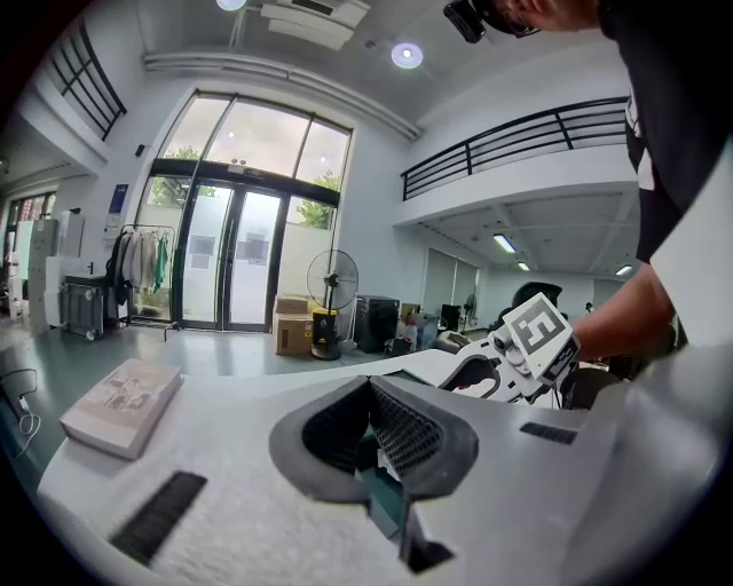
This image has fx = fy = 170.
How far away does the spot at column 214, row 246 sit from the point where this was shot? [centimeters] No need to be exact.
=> 221 centimeters.
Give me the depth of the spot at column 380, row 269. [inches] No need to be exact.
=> 142 inches.
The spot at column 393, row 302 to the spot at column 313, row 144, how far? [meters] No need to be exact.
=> 3.54 meters.
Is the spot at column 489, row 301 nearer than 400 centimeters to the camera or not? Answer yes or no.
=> No.
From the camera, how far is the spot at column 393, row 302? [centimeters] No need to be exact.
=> 281 centimeters.
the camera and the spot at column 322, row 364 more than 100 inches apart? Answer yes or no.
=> No.
